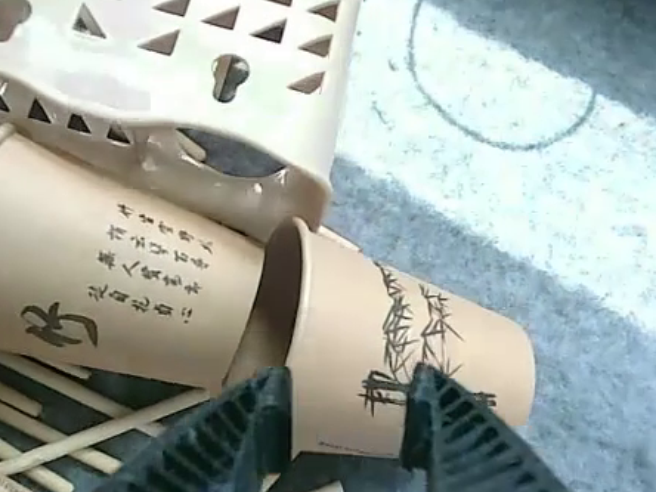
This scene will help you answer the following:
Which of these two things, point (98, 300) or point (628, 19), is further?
point (628, 19)

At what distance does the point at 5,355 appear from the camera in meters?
0.240

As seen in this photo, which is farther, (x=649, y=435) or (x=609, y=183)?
(x=609, y=183)

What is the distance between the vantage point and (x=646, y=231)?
30.1cm

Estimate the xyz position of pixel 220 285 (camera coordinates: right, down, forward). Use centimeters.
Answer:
(-3.3, 1.2, 20.8)

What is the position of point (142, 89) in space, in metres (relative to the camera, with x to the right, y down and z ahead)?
(-0.056, -0.047, 0.202)

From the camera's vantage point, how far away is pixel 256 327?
0.717 ft

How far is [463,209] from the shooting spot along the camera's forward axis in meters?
0.290

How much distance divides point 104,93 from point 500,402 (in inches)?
5.96

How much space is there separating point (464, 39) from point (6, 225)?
0.738ft

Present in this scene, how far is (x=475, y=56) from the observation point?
1.043ft

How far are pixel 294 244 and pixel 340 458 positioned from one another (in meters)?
0.089

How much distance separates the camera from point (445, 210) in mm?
289

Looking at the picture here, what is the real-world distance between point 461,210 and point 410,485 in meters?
0.117

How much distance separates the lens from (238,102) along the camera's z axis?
20.6cm

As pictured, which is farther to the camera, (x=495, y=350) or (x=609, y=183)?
(x=609, y=183)

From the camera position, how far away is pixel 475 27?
323 millimetres
